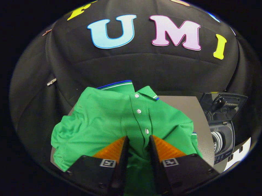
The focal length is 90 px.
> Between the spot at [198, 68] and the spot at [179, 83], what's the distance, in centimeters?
24.8 centimeters
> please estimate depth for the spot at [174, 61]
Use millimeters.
531 millimeters
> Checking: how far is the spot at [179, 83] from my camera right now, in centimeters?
66.2 centimeters
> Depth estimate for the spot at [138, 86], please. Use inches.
28.7 inches
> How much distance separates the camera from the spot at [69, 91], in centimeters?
79.3 centimeters
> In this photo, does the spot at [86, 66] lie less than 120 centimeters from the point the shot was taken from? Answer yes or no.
Yes
